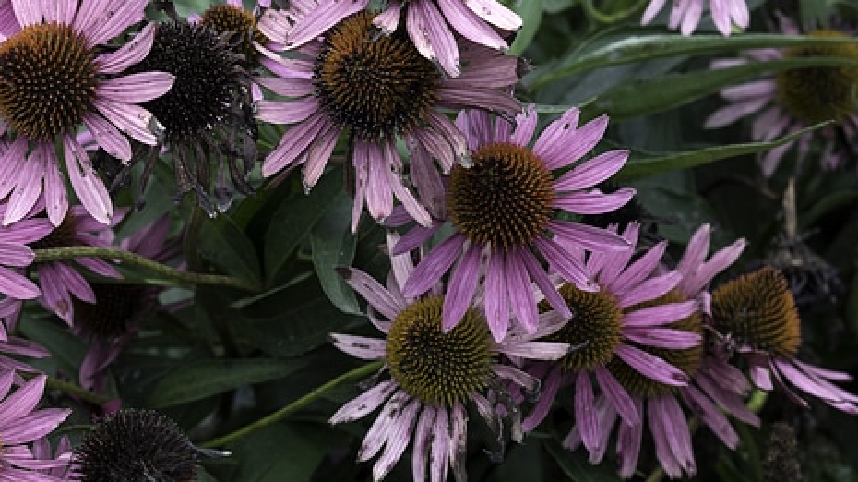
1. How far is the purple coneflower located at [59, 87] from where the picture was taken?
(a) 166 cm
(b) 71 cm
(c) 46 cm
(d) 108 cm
(b) 71 cm
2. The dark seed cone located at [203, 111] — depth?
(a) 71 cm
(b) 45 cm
(a) 71 cm
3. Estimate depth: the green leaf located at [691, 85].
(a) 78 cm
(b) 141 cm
(a) 78 cm
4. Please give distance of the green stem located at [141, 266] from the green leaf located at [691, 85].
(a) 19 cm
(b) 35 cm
(a) 19 cm
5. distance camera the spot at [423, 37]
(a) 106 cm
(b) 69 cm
(b) 69 cm
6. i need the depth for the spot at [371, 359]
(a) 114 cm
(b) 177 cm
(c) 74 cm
(c) 74 cm
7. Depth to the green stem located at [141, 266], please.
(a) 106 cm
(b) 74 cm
(b) 74 cm
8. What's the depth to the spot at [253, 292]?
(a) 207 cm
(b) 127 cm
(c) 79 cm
(c) 79 cm
